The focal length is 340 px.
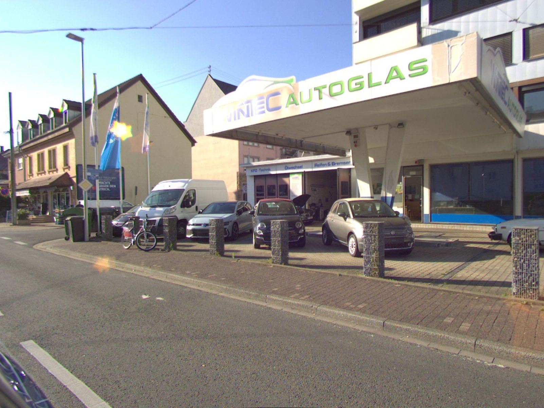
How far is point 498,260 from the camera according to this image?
764 centimetres

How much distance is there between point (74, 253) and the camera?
11.3m

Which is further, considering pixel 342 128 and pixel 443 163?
pixel 443 163

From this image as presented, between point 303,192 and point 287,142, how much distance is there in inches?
325

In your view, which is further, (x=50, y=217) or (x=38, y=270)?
(x=50, y=217)

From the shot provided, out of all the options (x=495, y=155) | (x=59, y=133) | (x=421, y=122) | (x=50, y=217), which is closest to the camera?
(x=421, y=122)

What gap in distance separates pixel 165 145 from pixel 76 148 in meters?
8.10

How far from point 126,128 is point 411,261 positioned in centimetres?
2946

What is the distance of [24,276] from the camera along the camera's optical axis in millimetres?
7799

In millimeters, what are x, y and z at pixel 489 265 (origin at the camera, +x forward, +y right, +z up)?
(7070, 4634, -1263)

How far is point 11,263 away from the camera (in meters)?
10.0

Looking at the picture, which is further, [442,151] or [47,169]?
[47,169]

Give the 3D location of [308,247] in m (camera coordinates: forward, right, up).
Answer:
(10.62, 1.16, -1.33)

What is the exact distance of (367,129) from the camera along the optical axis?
12.5m

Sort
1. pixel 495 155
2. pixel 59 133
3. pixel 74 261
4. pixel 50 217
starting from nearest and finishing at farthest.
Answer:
pixel 74 261, pixel 495 155, pixel 59 133, pixel 50 217

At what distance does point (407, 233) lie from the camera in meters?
8.22

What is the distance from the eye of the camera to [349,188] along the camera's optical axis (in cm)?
1985

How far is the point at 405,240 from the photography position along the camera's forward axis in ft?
26.7

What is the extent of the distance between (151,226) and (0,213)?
3116 centimetres

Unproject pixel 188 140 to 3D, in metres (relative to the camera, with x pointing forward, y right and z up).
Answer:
(36.09, -8.80, 6.53)

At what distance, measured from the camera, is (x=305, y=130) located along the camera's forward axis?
12.4m

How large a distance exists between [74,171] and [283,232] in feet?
86.1

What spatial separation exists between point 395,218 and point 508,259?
2691 millimetres
